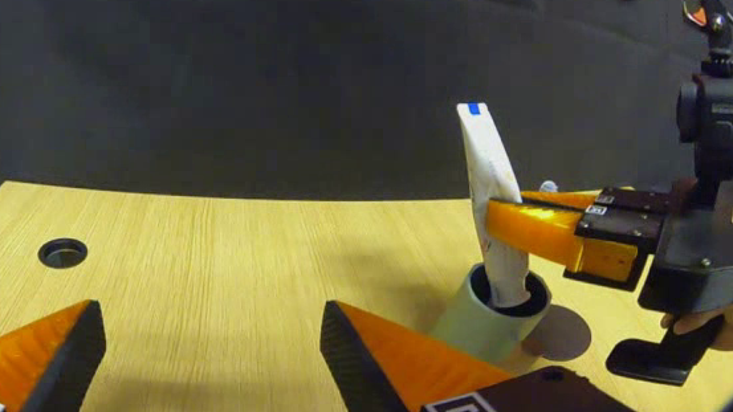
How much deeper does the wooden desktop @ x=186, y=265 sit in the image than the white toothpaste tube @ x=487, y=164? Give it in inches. 6.1 in
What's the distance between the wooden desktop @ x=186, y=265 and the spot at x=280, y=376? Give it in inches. 6.9 in
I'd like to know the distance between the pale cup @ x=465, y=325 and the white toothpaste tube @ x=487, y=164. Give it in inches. 5.8 in
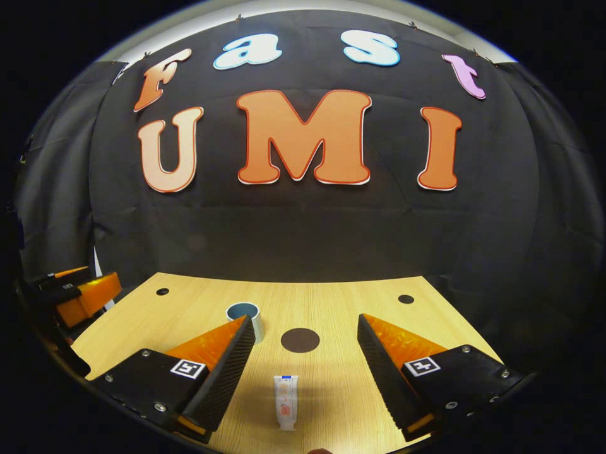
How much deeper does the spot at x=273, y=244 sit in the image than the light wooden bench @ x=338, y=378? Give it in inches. 13.0 in
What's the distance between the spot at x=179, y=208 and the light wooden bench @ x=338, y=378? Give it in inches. 26.6 in
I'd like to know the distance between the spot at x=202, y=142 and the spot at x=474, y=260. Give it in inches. 41.1 in
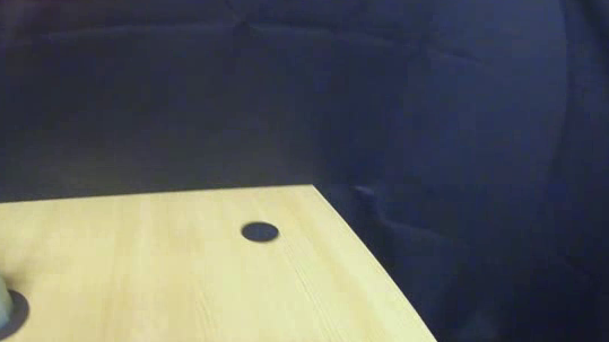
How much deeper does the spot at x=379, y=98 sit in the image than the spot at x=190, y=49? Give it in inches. 5.6 in
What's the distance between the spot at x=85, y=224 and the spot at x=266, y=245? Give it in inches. 10.8 in
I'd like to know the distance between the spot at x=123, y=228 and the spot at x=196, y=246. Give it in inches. 4.8 in
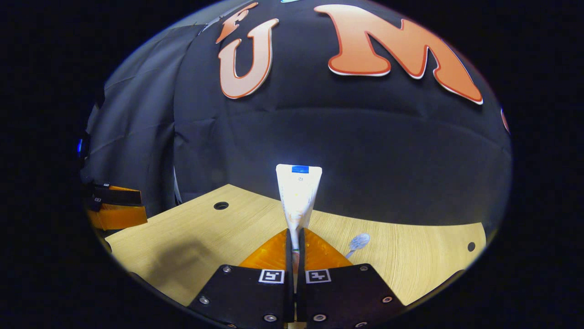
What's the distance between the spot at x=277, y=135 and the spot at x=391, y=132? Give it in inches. 10.7 in
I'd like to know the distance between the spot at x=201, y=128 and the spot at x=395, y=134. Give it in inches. 24.5 in
